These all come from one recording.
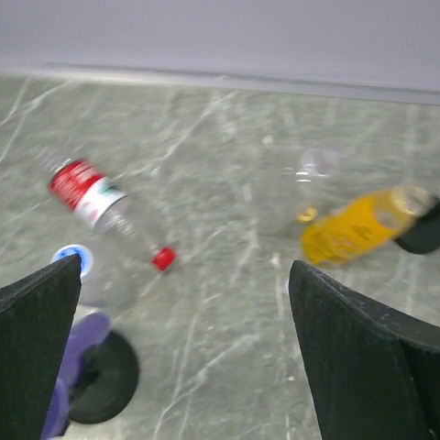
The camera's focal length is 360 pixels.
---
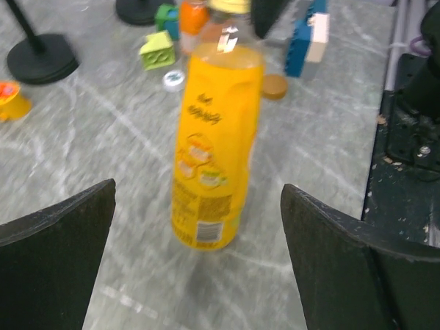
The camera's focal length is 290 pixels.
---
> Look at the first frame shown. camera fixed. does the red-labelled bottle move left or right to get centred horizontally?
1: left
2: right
2
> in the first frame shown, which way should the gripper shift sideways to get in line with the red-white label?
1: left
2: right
1
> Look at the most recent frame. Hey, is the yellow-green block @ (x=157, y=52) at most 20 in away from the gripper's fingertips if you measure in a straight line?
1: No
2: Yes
2
